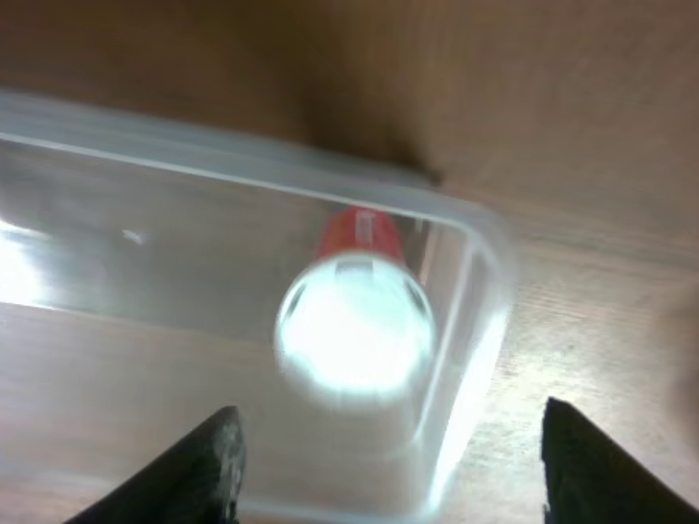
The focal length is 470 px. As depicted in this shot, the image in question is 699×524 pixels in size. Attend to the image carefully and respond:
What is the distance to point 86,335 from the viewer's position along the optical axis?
28.0cm

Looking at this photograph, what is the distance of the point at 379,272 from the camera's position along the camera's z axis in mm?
99

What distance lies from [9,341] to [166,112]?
6.73 inches

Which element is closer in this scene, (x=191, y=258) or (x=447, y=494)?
(x=191, y=258)

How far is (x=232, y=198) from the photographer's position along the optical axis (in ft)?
0.802

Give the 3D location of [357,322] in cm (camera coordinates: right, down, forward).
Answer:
(0.2, 1.3, 10.3)

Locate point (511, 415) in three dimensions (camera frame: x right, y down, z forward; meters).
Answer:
(0.099, 0.094, 0.283)

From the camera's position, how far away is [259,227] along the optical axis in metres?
0.249

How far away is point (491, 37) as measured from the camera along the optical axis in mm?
209

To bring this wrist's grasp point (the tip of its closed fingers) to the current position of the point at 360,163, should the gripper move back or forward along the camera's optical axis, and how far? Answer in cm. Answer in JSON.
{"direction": "forward", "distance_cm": 13.9}

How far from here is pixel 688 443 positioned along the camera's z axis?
28.2 centimetres

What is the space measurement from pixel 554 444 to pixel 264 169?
189mm

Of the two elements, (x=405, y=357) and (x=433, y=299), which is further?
(x=433, y=299)

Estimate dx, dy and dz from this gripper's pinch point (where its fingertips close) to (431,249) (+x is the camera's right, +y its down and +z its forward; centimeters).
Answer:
(3.9, -4.1, 15.2)

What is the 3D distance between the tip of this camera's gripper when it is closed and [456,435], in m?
0.218

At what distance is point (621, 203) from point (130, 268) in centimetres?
26.1

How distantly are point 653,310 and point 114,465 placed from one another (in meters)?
0.345

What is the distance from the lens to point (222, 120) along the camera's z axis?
0.757 ft

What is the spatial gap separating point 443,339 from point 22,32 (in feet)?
0.840

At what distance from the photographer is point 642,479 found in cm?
6.2

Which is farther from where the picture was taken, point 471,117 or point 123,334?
point 123,334

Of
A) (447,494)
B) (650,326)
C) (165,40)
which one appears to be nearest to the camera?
(165,40)

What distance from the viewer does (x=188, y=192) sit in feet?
0.803

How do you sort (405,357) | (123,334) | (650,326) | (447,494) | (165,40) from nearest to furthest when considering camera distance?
(405,357) < (165,40) < (650,326) < (123,334) < (447,494)

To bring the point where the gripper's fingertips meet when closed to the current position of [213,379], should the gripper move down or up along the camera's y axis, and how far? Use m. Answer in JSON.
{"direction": "down", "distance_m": 0.035}

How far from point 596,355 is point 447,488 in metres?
0.129

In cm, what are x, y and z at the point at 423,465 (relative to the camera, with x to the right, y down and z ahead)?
(4.8, 13.0, 30.0)
